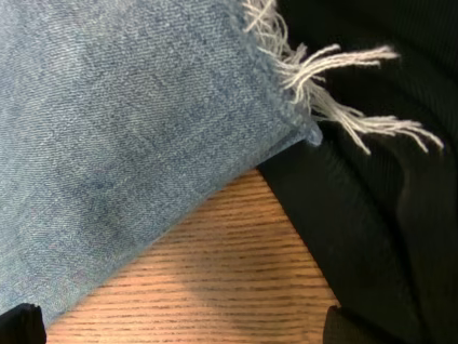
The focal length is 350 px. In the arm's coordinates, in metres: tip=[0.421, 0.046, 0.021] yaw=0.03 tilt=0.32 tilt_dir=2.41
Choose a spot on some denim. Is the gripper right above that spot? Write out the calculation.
Denim: at (53, 119)
Where the gripper would land: (204, 273)
Offset right in the picture ≈ -0.049 m
Offset up in the picture ≈ 0.054 m
Picture right, in the arm's axes = (cos(yaw), sin(yaw)) = (cos(0.03), sin(0.03)) = (1.000, 0.030)
Picture up, in the arm's axes = (-sin(yaw), cos(yaw)) = (-0.030, 1.000)
Move = offset right * picture right + offset up * picture up = -0.049 * (1.000, 0.030) + 0.054 * (-0.030, 1.000) = (-0.051, 0.053) m
Goal = tip + move = (0.421, 0.046) + (-0.051, 0.053) = (0.370, 0.099) m
Length of the move = sqrt((-0.051)^2 + 0.053^2) = 0.074 m
Lined up (within 0.02 m)? 0.074 >= 0.02, so no
